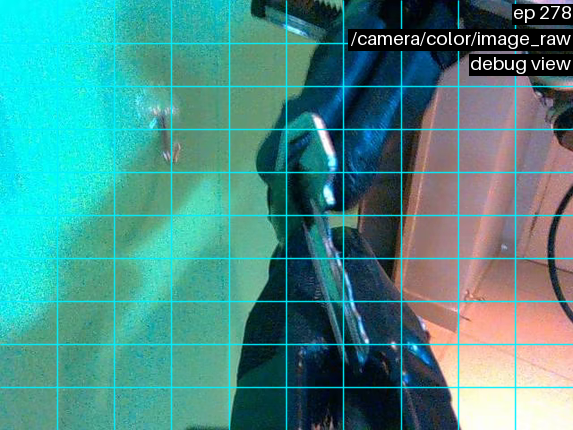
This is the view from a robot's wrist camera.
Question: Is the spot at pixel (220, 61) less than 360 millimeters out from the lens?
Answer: Yep.

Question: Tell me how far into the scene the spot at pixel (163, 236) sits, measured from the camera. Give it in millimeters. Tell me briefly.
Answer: 209 millimeters or so.

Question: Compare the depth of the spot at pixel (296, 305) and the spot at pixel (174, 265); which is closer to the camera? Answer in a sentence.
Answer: That's the spot at pixel (296, 305).

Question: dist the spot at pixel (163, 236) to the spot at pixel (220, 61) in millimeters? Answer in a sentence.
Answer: I get 106 millimeters.

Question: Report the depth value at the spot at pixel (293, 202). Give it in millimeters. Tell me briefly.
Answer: Close to 77 millimeters.

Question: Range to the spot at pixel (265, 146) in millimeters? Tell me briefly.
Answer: About 87 millimeters from the camera.

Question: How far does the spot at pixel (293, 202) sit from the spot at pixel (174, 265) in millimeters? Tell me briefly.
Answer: Somewhere around 164 millimeters.

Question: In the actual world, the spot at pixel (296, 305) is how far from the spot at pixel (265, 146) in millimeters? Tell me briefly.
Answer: Roughly 40 millimeters in a straight line.

